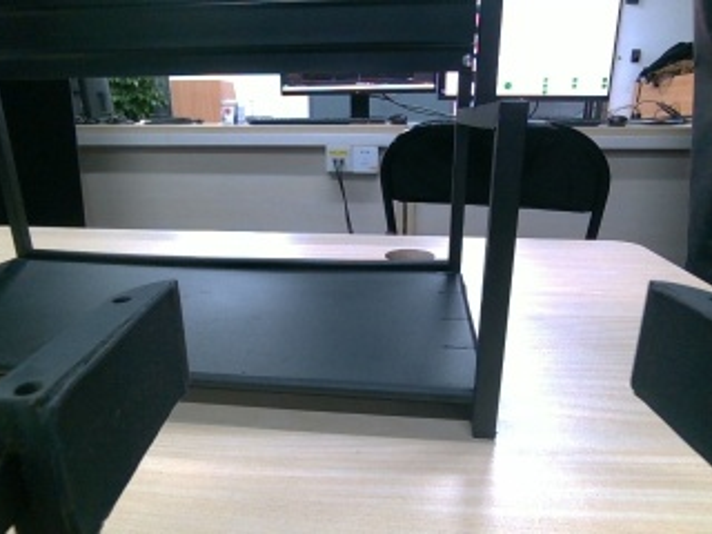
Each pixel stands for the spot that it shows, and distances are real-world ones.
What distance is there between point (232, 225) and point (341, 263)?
4.537 feet

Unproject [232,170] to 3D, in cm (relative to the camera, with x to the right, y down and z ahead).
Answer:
(-41.1, -32.3, 162.2)

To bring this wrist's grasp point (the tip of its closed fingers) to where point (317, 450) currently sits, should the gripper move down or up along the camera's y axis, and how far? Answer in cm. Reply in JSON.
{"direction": "down", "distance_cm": 7.0}

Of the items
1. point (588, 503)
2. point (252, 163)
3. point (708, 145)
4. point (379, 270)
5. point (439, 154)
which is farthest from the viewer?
point (252, 163)

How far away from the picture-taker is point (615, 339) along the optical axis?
307mm

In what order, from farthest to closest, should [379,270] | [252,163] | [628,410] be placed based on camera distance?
[252,163]
[379,270]
[628,410]

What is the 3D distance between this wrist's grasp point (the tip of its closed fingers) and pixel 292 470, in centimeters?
11.4

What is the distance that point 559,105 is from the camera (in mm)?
1864

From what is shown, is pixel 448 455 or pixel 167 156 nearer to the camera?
pixel 448 455

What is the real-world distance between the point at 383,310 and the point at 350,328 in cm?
3.2

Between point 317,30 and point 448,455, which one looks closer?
point 448,455

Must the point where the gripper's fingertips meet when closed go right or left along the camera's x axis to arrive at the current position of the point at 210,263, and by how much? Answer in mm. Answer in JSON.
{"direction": "left", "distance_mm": 121}

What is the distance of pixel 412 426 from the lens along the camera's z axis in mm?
217

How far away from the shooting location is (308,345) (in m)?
0.253

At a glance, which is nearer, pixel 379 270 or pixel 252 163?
pixel 379 270

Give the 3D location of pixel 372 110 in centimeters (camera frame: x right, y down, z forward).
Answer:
(6.9, -64.9, 200.0)

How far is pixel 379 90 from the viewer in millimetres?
1838

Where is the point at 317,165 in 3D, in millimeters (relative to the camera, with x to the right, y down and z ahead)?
(-127, -333, 1597)

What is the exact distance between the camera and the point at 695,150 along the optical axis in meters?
1.234

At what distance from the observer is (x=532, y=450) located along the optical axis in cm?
20.2

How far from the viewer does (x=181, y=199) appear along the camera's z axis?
1.656m

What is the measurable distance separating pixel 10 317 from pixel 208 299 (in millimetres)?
112

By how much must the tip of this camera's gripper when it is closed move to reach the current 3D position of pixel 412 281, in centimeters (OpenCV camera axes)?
(3.0, 0.4, 23.3)

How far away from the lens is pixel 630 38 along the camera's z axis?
3479 mm

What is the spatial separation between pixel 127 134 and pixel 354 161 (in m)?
0.735

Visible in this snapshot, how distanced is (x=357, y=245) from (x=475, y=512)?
1.055 ft

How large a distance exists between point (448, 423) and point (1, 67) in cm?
35.9
